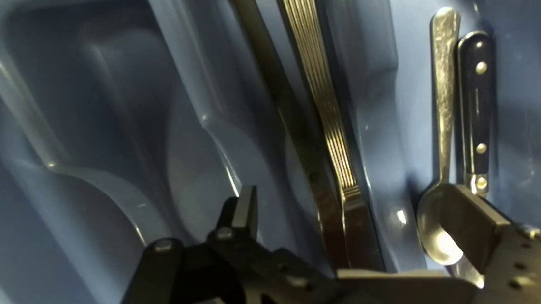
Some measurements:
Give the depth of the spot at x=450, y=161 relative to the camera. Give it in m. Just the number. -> 0.182
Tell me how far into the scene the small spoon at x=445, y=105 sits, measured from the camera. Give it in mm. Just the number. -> 170
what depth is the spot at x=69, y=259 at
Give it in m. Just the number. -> 0.209
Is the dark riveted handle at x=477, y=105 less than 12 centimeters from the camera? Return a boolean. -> False
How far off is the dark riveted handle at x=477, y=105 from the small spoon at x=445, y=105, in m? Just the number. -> 0.014
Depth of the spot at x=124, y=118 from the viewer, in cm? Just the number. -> 17.7
